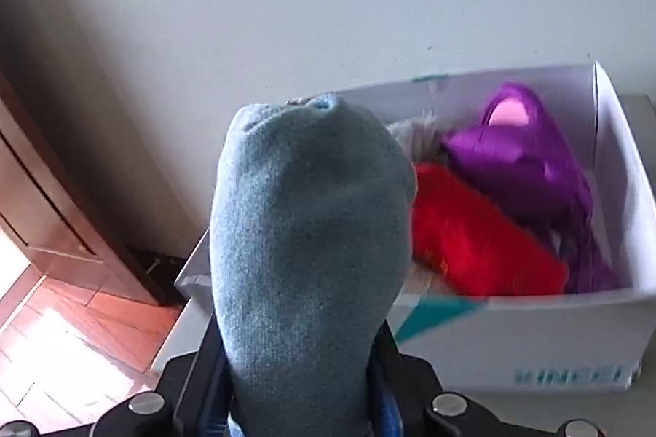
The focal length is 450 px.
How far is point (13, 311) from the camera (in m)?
1.525
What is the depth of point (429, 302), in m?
0.199
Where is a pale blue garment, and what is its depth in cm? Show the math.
Pixel: (314, 186)
Edge pixels: (214, 298), (388, 310)
Apparent size = sqrt((388 - 214)^2 + (310 - 298)^2) = 174 px
Actual size ≈ 3.8 cm
Distance from the camera = focal length * actual size / apparent size = 450 * 3.8 / 174 = 9.8 cm
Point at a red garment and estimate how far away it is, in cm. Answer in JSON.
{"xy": [464, 236], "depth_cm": 24.9}
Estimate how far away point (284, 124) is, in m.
0.092
